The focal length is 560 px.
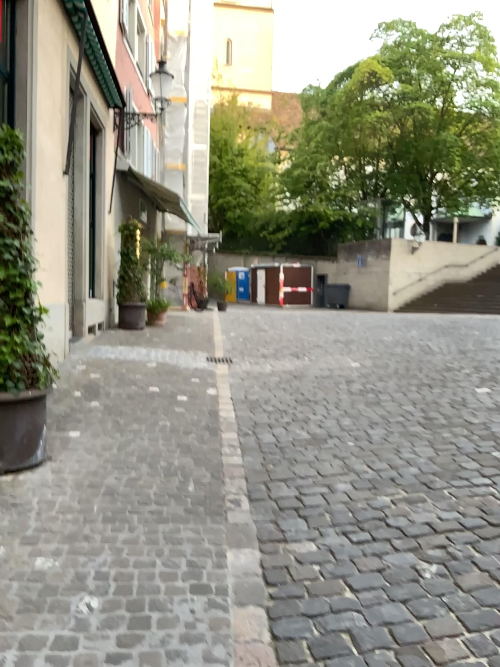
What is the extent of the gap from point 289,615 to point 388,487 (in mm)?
1460

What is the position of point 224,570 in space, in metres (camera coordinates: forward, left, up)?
(2.58, 0.12, -1.10)

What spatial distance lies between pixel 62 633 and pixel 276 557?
103cm

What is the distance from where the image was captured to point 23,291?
3.65 m

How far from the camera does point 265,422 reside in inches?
195

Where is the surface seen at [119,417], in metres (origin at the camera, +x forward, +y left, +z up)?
(4.81, 1.13, -0.73)

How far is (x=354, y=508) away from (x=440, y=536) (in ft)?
1.73

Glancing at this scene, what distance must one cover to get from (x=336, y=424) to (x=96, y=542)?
2.64 m

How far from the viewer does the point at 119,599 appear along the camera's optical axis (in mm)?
2309

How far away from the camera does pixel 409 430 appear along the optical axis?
186 inches

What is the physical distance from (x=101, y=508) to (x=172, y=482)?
54cm

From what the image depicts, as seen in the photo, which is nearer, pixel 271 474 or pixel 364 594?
pixel 364 594

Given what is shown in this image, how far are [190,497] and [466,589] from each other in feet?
5.20

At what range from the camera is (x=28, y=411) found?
3.61 meters

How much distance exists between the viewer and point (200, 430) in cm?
462

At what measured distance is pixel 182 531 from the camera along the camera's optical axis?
2.91 metres

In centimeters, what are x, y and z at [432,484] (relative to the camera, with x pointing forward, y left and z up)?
(357, -115, -97)

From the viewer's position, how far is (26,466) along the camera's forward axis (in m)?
3.61

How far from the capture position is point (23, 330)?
143 inches
